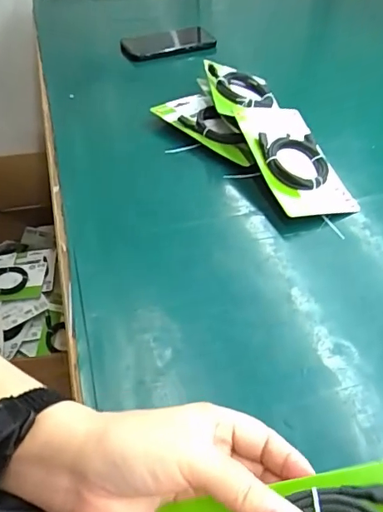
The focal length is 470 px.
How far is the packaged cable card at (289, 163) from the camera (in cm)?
57.7
